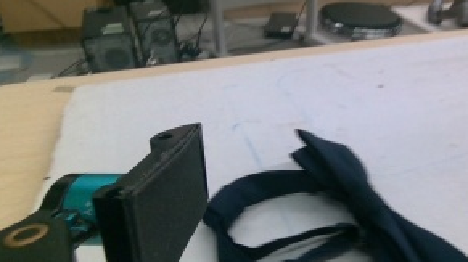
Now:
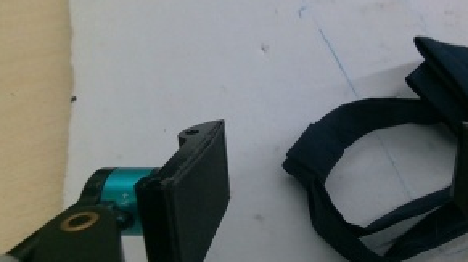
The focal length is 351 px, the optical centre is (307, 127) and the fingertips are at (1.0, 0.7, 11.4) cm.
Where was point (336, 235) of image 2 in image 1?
[235, 261]
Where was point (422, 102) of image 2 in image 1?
[305, 172]
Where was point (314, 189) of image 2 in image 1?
[220, 229]
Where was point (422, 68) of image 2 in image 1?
[304, 149]
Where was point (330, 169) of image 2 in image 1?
[235, 218]
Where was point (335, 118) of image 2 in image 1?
[241, 182]
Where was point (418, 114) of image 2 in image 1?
[305, 185]
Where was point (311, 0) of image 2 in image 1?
[243, 120]
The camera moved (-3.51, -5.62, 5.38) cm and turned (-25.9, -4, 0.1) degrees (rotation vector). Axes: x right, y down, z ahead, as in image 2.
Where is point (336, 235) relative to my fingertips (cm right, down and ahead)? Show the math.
Same point in image 1: (235, 261)
Lens distortion: small
Without the rotation = (235, 261) rotated by (25.9, 4, -0.1) degrees = (264, 96)
Disparity in y = 96 - 235 = -139 px
Pixels from centre = 96 - 127 = -31 px
Depth = (focal length * move down - pixels from centre * move ahead) / disparity = (351 * (-5.62) - (-31) * 5.38) / (-139) = (-1972.62 - (-166.78)) / (-139) = -1805.84 / (-139) = 13.0 cm
Right of the camera = (x - centre x) * depth / focal length = (336 - 307) * 13.0 / 351 = 1.1 cm
Down from the camera = (y - centre y) * depth / focal length = (235 - 127) * 13.0 / 351 = 4.0 cm
From the fingertips = (right, down, depth) - fingertips = (1.1, 4.0, 13.0) - (1.0, 0.7, 11.4) = (0.1, 3.3, 1.6) cm
Would closing now pinch that exact spot? no
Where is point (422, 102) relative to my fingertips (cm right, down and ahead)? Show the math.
Same point in image 1: (305, 172)
Lens distortion: small
Without the rotation = (305, 172) rotated by (25.9, 4, -0.1) degrees = (330, 9)
Disparity in y = 9 - 102 = -93 px
Pixels from centre = 9 - 127 = -118 px
Depth = (focal length * move down - pixels from centre * move ahead) / disparity = (351 * (-5.62) - (-118) * 5.38) / (-93) = (-1972.62 - (-634.84)) / (-93) = -1337.78 / (-93) = 14.4 cm
Right of the camera = (x - centre x) * depth / focal length = (422 - 307) * 14.4 / 351 = 4.7 cm
Down from the camera = (y - centre y) * depth / focal length = (102 - 127) * 14.4 / 351 = -1.0 cm
From the fingertips = (right, down, depth) - fingertips = (4.7, -1.0, 14.4) - (1.0, 0.7, 11.4) = (3.7, -1.7, 3.0) cm
Would closing now pinch that exact spot? no
